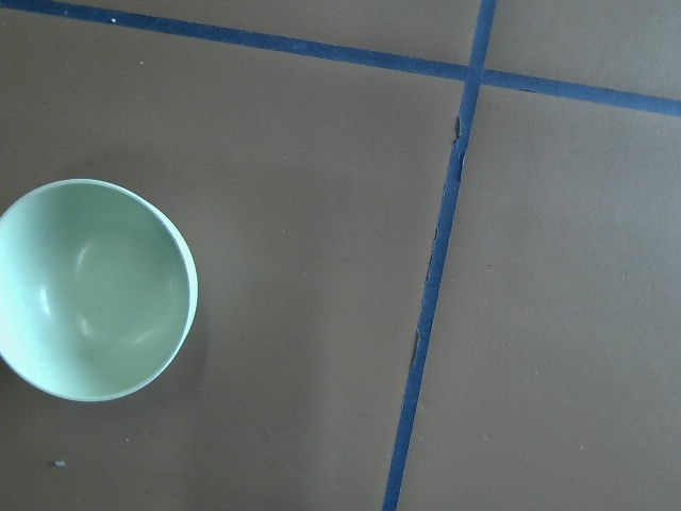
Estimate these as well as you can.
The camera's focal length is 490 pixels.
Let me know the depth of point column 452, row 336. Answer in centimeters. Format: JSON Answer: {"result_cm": 33.9}
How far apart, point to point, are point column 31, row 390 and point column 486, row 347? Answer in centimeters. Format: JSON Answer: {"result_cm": 32.8}
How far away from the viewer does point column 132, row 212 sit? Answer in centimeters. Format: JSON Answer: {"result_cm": 31.7}
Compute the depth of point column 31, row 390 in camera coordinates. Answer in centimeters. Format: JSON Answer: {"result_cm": 35.6}
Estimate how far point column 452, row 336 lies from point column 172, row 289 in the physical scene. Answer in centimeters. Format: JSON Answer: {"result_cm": 19.4}
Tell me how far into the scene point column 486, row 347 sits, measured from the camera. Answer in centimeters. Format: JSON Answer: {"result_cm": 33.8}
